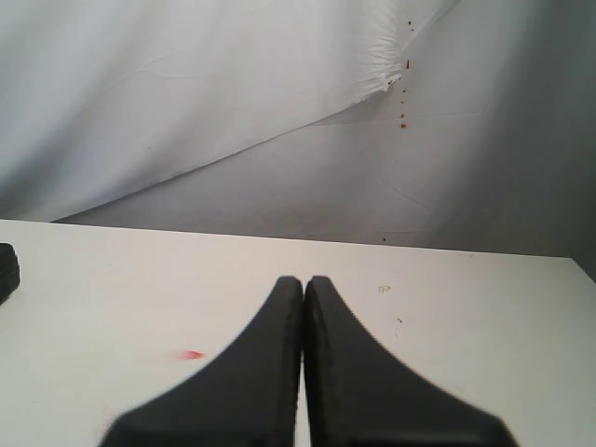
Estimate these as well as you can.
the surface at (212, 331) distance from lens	49.3 cm
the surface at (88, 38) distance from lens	82.8 cm
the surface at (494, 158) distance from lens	89.0 cm
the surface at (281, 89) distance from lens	85.8 cm
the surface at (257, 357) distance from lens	7.6 cm
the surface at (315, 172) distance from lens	92.0 cm
